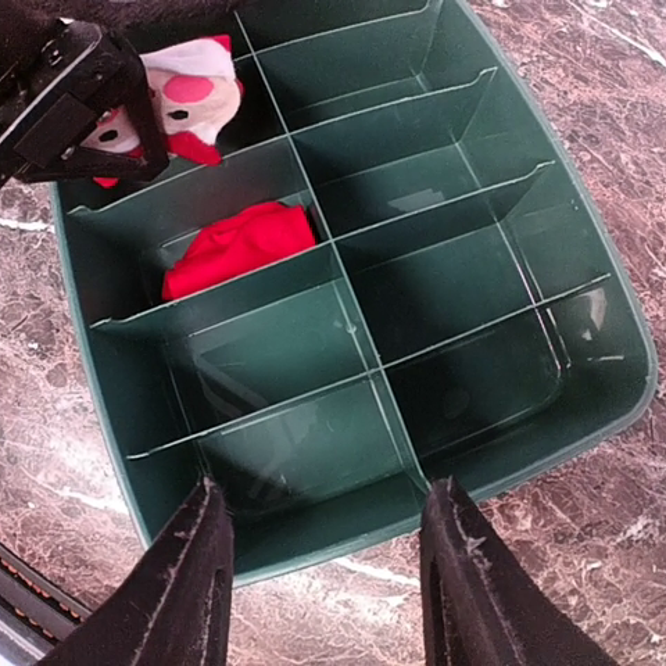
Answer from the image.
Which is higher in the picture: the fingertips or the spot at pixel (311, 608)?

The fingertips

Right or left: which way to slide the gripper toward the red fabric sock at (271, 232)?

Left

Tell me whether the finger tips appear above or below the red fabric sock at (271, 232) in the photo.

Below

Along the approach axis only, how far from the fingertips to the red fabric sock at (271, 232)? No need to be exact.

17 centimetres

